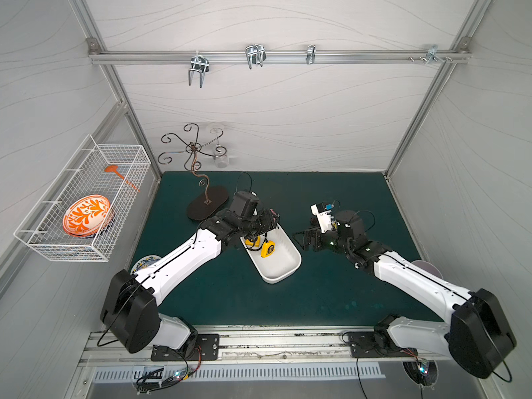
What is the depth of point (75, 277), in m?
0.715
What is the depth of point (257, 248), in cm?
95.7
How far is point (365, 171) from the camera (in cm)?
126.8
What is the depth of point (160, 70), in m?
0.864
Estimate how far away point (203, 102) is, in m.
0.974
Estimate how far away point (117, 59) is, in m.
0.795
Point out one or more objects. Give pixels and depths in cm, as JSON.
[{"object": "metal hook", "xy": [256, 54], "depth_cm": 78.2}, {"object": "metal bracket", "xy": [431, 55], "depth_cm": 78.5}, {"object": "aluminium top rail", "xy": [97, 56], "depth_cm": 78.0}, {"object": "copper wire stand", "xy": [216, 197], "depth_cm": 108.8}, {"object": "metal hook", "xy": [199, 64], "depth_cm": 79.6}, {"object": "glass cup", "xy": [221, 159], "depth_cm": 102.7}]
